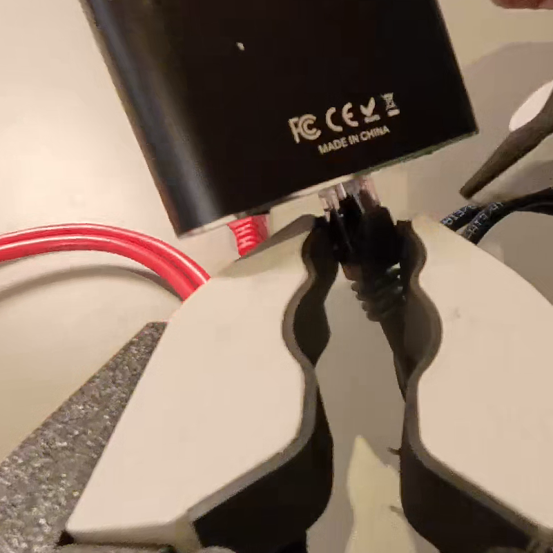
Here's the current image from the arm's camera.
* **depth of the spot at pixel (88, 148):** 268mm
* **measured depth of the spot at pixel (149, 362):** 90mm
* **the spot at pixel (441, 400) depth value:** 77mm
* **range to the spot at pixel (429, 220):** 117mm
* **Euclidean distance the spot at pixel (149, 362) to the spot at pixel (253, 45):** 60mm
